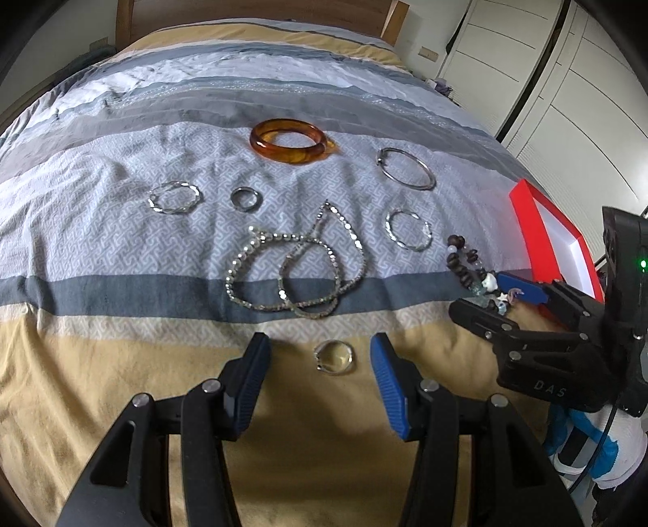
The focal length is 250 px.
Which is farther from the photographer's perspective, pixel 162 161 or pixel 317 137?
pixel 317 137

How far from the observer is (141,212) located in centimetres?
13.4

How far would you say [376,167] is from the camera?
224 millimetres

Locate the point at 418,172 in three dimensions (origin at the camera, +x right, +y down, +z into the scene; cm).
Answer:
(10.6, -10.9, 24.0)

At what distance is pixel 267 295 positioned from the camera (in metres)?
0.13

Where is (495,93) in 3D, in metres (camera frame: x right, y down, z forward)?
(1.103, -1.127, 0.951)

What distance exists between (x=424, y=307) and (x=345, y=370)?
2.71 inches

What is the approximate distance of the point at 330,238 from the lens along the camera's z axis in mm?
163

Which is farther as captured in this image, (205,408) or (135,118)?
(135,118)

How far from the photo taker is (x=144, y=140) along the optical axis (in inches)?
6.91

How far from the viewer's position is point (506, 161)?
1.401 ft

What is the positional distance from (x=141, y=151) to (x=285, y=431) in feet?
0.82

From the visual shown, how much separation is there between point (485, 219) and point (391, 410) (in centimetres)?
24.1

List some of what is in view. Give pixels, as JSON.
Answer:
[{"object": "small silver ring", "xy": [334, 357]}]

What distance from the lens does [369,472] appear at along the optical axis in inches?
3.41

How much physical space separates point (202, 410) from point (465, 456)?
143 millimetres

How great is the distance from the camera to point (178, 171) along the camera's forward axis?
16.3cm

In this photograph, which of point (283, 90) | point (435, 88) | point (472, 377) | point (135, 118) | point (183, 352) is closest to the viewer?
point (183, 352)
